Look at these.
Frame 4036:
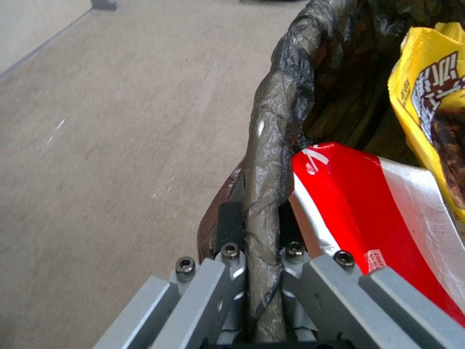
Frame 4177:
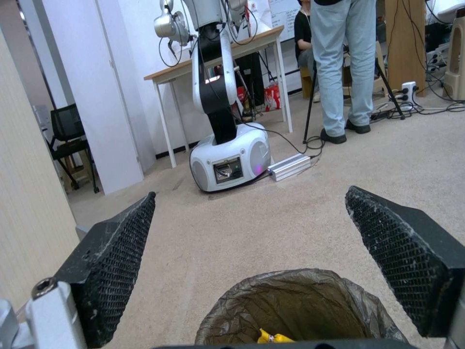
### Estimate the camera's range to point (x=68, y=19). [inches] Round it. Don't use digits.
Seventy-three inches

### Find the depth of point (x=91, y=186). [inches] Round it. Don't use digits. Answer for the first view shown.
Twenty-one inches

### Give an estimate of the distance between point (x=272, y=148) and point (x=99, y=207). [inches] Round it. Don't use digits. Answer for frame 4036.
Nineteen inches

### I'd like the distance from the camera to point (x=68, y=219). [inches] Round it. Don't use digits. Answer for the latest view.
Fifty-one inches

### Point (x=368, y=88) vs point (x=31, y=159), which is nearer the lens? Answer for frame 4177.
Point (x=31, y=159)

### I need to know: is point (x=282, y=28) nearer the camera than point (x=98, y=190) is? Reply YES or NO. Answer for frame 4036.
NO

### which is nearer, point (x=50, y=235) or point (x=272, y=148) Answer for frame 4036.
Point (x=272, y=148)

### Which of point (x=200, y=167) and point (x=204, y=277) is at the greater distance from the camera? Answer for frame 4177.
Point (x=200, y=167)

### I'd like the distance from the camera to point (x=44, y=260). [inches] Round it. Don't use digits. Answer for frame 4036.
Seventeen inches

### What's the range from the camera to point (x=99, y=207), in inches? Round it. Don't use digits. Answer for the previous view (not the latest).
Twenty inches

